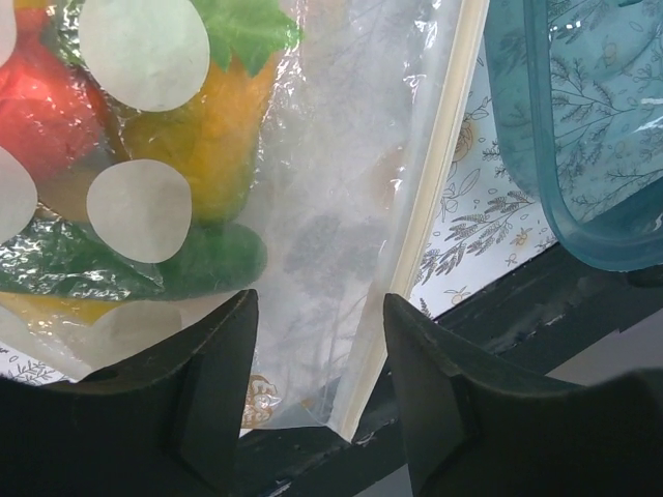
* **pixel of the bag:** (332,197)
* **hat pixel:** no hat visible
